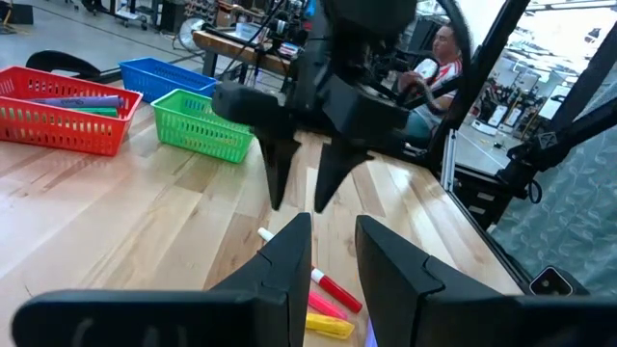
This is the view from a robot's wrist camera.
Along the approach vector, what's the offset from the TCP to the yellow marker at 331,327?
112 mm
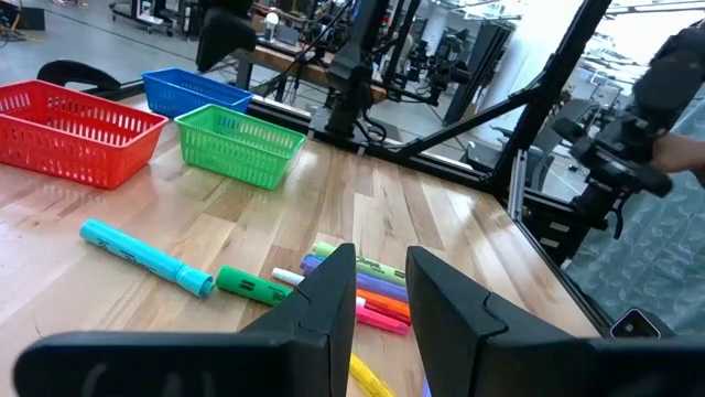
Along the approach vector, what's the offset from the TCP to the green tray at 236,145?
352 mm
